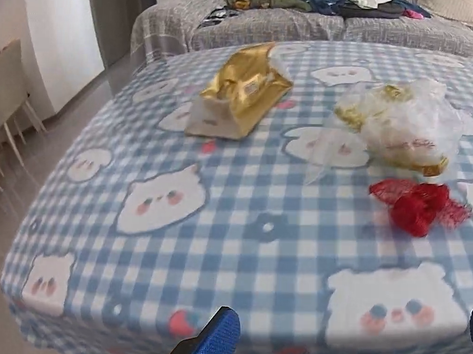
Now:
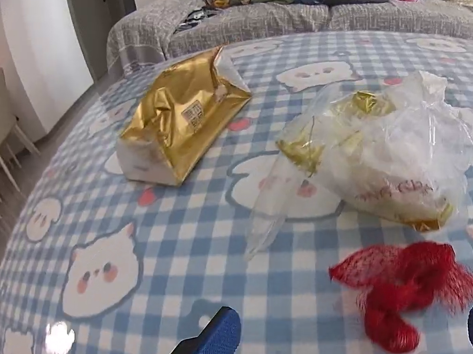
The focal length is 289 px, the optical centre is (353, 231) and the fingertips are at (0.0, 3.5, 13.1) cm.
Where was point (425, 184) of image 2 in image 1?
[431, 142]
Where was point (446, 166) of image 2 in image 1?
[444, 135]
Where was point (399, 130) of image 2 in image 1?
[414, 110]
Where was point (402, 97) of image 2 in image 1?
[417, 91]
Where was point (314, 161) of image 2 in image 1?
[361, 122]
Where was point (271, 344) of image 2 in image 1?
[321, 241]
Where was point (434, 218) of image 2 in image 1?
[436, 165]
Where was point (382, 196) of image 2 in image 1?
[402, 147]
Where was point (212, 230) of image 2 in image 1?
[272, 170]
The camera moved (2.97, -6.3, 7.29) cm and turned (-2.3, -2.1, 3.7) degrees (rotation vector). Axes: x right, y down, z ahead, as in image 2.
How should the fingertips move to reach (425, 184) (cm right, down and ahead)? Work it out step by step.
Same point in image 1: (431, 142)
Lens distortion: too large to triangulate
Estimated depth ≈ 15.2 cm
Right of the camera = (x - centre x) * depth / focal length = (425 - 353) * 15.2 / 289 = 3.8 cm
Down from the camera = (y - centre y) * depth / focal length = (184 - 231) * 15.2 / 289 = -2.5 cm
From the fingertips = (right, down, depth) - fingertips = (3.8, -2.5, 15.2) - (0.0, 3.5, 13.1) = (3.8, -6.0, 2.1) cm
Between the fingers? no
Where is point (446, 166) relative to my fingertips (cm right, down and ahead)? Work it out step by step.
Same point in image 1: (444, 135)
Lens distortion: too large to triangulate
Estimated depth ≈ 15.9 cm
Right of the camera ≈ 5.4 cm
Down from the camera ≈ -3.8 cm
From the fingertips = (right, down, depth) - fingertips = (5.4, -3.8, 15.9) - (0.0, 3.5, 13.1) = (5.4, -7.3, 2.8) cm
Between the fingers? no
